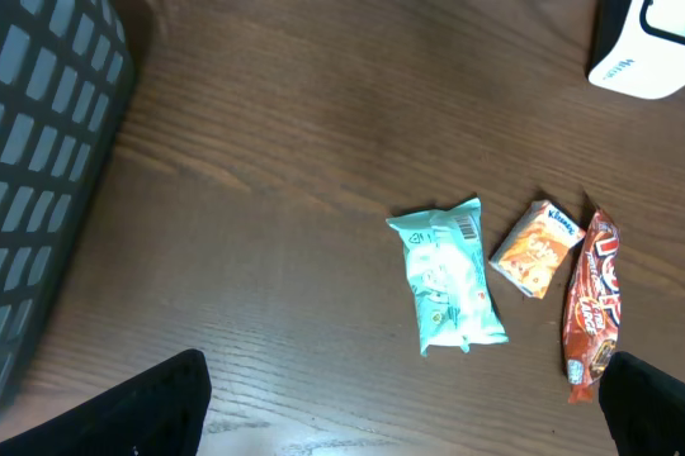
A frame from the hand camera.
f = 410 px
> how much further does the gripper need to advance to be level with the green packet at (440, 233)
233 mm more.
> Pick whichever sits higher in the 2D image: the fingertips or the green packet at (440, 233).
In the 2D image, the green packet at (440, 233) appears higher than the fingertips.
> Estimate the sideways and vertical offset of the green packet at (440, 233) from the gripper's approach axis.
The alignment correction needed for the green packet at (440, 233) in the gripper frame is 31 mm right and 81 mm down.
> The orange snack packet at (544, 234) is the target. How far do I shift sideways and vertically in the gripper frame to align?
The in-plane displacement from the gripper axis to the orange snack packet at (544, 234) amounts to 121 mm right and 87 mm down.
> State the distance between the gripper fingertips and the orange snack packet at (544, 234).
About 284 mm from the orange snack packet at (544, 234).
